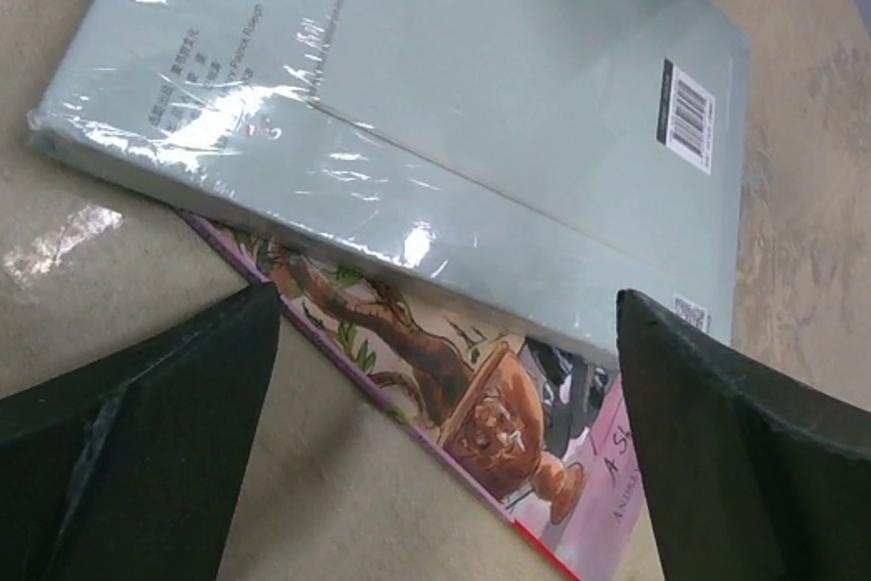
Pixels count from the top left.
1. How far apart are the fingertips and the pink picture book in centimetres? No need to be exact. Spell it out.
Seven centimetres.
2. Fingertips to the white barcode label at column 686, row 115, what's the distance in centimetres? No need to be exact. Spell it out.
Thirteen centimetres.
